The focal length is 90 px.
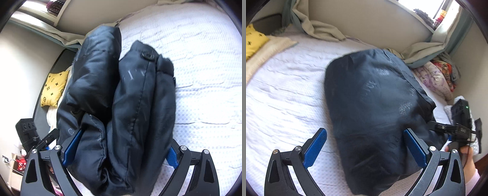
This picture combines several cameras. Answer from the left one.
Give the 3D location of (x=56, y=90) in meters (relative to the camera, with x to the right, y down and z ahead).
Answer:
(-0.573, -0.118, 0.701)

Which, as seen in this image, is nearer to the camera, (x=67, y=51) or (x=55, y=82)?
(x=55, y=82)

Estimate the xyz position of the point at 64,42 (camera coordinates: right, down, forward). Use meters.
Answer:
(-0.558, -0.620, 0.684)

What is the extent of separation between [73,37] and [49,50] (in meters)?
0.426

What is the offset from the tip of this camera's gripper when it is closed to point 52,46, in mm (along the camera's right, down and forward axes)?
(-870, -787, 678)

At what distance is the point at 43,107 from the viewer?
77.9cm

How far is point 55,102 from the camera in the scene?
675 millimetres

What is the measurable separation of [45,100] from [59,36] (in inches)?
26.69

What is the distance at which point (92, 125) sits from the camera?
0.274 feet

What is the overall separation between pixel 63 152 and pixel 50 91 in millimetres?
907

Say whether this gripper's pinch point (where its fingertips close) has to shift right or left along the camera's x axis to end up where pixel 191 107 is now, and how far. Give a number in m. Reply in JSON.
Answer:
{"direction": "right", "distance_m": 0.092}

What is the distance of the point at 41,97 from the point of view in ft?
2.352

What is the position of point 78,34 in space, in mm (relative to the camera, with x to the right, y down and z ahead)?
(-435, -725, 718)

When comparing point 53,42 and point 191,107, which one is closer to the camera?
point 191,107

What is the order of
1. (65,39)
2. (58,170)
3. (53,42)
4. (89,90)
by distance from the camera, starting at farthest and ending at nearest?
1. (53,42)
2. (65,39)
3. (89,90)
4. (58,170)

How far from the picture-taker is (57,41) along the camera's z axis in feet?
2.123

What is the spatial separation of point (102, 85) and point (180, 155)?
0.098 meters

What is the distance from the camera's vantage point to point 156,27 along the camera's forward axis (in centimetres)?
20.1

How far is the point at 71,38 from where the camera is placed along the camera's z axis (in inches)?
27.57

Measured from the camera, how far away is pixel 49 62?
0.823 metres

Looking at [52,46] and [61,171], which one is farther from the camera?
[52,46]

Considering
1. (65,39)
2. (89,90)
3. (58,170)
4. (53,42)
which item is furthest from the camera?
(53,42)

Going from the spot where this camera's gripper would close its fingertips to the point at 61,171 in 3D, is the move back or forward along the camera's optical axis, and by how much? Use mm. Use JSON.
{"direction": "back", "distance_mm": 90}

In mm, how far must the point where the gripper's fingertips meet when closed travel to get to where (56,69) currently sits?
1169

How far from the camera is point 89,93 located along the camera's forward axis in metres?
0.085

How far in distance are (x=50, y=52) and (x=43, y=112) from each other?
0.744m

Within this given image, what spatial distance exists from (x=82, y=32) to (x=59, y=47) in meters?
0.455
